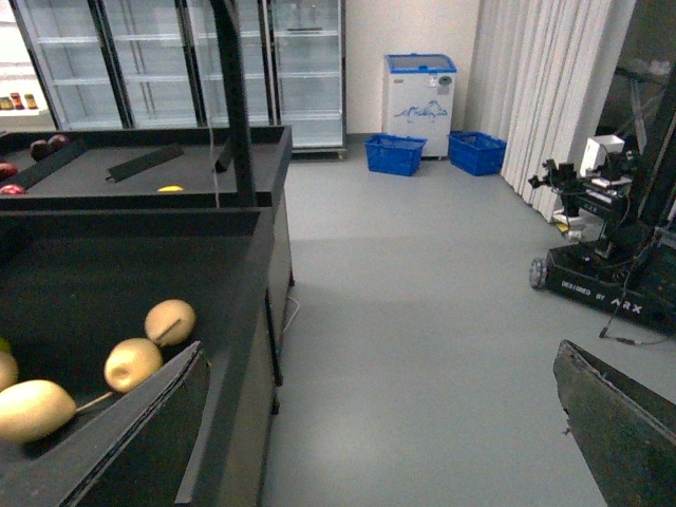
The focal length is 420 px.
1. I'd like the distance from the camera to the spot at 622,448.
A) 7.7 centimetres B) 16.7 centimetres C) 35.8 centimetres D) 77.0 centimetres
A
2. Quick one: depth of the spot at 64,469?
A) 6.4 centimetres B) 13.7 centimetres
A
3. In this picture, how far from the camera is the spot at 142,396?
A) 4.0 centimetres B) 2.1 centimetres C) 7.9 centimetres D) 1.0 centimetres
C
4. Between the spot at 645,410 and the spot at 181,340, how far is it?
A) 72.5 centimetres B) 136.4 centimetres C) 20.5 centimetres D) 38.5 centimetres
A
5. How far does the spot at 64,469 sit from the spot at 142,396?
1.7 centimetres
